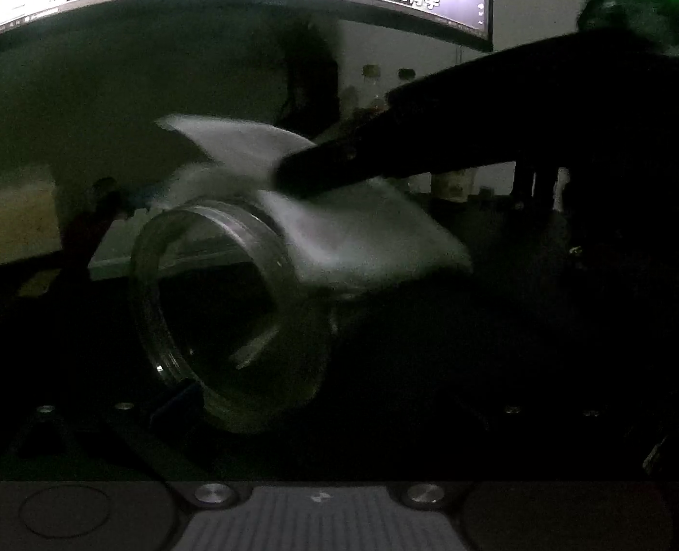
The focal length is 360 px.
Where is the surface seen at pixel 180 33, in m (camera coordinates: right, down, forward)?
(-0.183, -0.295, 0.332)

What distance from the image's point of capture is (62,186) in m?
0.333

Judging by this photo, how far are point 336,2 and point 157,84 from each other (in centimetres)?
25.4

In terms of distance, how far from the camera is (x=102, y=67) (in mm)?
306

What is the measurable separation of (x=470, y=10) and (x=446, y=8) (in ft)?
0.185

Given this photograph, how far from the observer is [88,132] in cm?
32.8

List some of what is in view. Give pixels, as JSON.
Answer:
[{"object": "white tissue", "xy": [352, 228]}, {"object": "beige box", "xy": [14, 218]}, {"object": "clear glass jar", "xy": [226, 315]}]

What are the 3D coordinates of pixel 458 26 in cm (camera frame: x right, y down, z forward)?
(19.5, -41.1, 46.9)

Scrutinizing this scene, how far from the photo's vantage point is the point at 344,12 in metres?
0.398

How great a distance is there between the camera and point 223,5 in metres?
0.338

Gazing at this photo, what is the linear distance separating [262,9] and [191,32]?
92mm

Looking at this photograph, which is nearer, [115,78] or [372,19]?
[115,78]

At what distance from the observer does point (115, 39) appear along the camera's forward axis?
0.982 ft

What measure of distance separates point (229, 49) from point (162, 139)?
5.39 inches

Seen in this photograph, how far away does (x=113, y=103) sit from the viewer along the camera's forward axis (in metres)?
0.330

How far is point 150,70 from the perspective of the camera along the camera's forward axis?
33.6 cm

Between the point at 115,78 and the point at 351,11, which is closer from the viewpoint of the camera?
the point at 115,78
